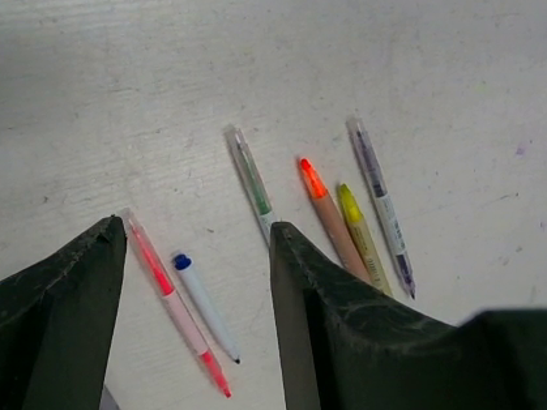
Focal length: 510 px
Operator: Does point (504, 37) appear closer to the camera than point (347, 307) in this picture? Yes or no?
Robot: no
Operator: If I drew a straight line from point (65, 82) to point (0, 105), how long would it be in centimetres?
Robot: The distance is about 3.2 centimeters.
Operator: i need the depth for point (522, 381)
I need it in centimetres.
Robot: I'd say 3.6 centimeters.
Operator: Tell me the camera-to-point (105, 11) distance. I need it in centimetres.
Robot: That's 23.6 centimeters.
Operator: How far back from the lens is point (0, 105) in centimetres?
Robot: Maybe 22.6 centimeters.
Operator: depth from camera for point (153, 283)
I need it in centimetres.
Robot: Somewhere near 29.2 centimeters.
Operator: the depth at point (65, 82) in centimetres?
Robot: It's 23.7 centimeters away.
